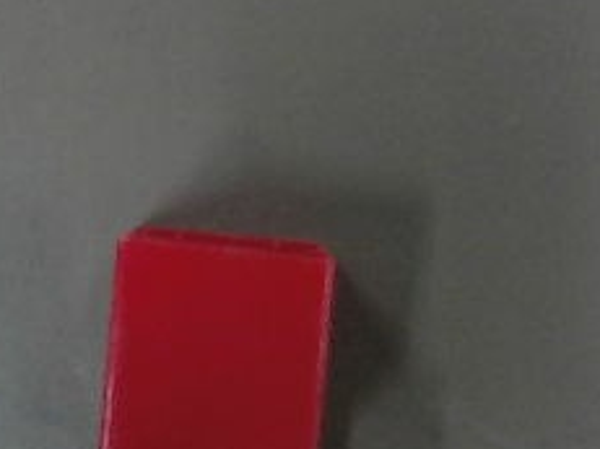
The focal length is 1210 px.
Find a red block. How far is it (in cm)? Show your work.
Position in the image: (219, 330)
Opposite edges: (104, 418), (319, 437)
Apparent span = sqrt((319 - 104)^2 + (437 - 418)^2) = 216 px
Real span: about 3.0 cm
Depth = focal length * real span / apparent span = 1210 * 3.0 / 216 = 16.8 cm
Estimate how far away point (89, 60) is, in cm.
19.9
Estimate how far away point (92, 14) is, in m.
0.199
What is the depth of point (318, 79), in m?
0.197
